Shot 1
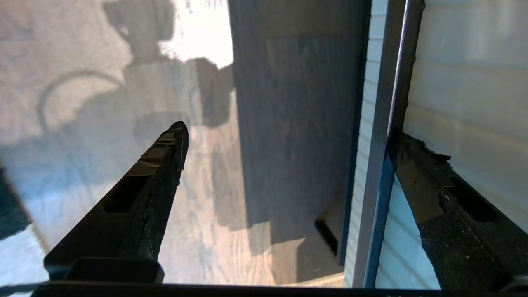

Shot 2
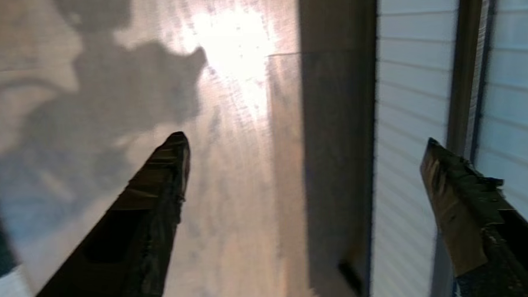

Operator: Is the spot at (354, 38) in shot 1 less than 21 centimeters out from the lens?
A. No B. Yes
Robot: A
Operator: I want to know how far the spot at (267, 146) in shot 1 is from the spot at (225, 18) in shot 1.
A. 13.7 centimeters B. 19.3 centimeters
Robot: B
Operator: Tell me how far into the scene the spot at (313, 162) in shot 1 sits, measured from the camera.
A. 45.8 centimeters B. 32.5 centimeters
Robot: A
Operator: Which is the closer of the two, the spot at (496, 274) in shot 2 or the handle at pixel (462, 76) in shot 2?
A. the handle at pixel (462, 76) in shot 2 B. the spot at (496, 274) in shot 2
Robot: B
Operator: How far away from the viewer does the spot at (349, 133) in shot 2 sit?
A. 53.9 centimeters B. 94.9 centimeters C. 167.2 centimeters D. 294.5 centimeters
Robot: A
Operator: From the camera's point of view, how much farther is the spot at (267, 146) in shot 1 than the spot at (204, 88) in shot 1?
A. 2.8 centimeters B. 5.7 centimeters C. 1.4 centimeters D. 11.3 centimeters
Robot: B
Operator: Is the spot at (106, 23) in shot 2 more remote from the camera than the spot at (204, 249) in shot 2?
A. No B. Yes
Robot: A
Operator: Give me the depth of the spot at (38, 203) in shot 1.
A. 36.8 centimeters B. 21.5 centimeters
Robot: A
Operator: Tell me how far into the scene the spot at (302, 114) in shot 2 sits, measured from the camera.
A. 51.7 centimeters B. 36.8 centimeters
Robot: A
